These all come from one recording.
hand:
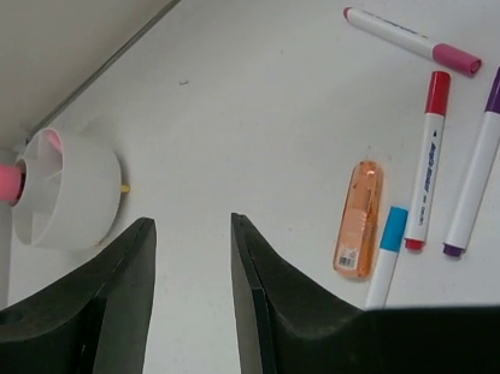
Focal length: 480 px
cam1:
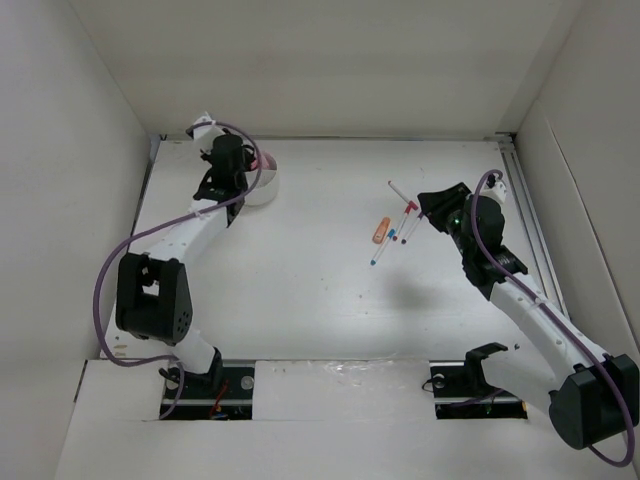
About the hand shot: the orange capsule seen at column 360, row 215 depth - 0.340 metres
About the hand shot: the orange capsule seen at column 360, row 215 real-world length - 0.086 metres
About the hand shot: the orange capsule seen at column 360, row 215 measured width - 0.026 metres
